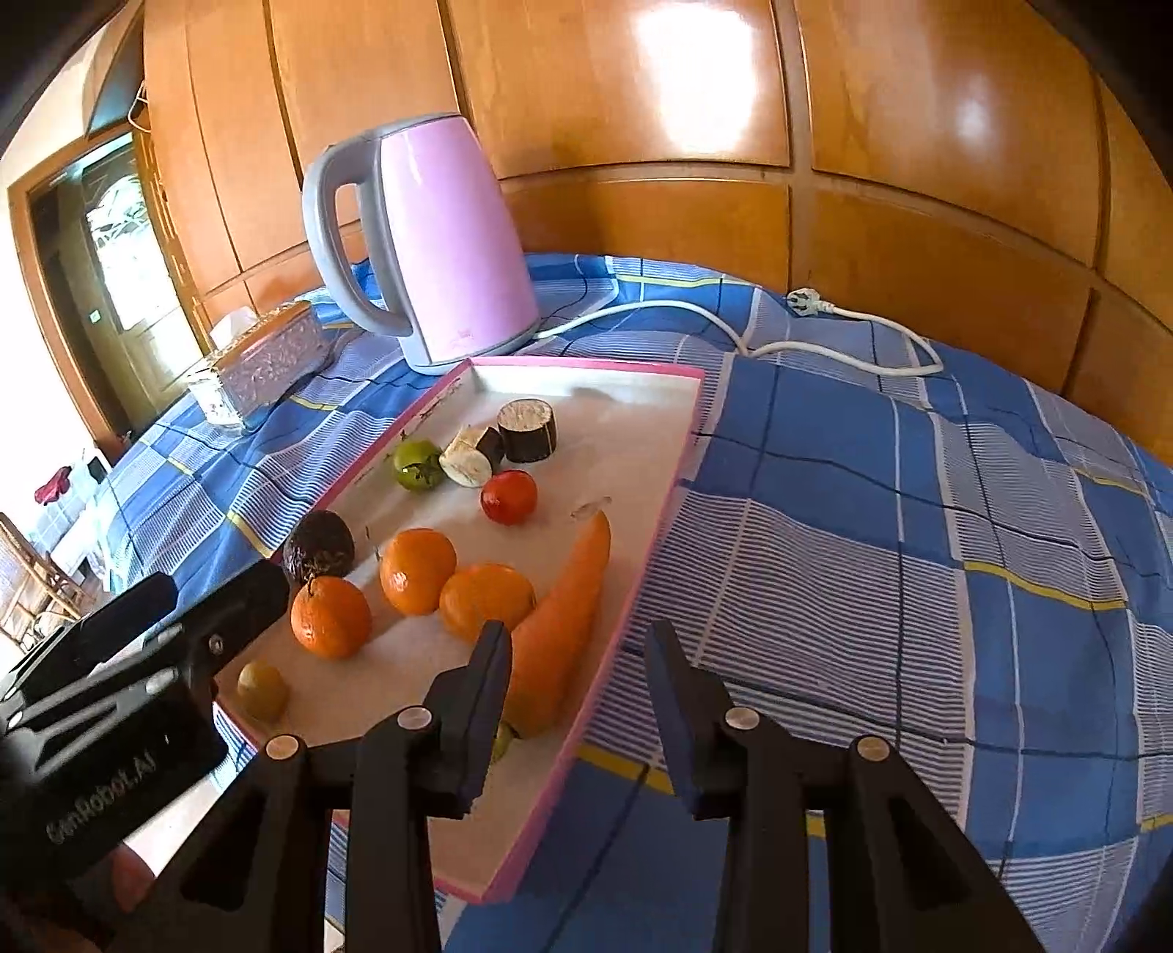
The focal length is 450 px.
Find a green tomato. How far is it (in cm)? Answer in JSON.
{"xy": [417, 458], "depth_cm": 25.0}
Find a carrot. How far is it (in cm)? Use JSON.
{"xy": [551, 636], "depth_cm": 15.9}
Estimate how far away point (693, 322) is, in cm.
40.1
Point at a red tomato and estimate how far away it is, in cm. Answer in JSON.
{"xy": [511, 494], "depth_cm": 22.8}
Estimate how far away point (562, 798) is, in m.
0.138
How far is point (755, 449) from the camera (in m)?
0.263
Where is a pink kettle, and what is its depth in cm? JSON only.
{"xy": [438, 226], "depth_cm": 29.8}
